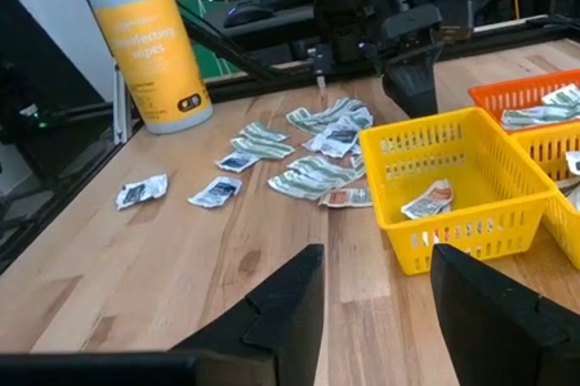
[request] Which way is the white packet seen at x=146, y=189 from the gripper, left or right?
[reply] left
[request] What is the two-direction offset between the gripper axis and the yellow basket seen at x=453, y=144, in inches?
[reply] 3.5 inches right / 1.6 inches down
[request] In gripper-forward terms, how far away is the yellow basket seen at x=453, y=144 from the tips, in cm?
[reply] approx. 28.2 centimeters
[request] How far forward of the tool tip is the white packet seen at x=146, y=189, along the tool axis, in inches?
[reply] approx. 13.8 inches
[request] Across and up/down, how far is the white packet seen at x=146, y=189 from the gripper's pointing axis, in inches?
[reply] 9.3 inches left / 4.4 inches down
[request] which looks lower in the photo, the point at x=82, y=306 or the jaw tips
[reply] the point at x=82, y=306
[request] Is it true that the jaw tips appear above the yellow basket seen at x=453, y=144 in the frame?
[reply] no
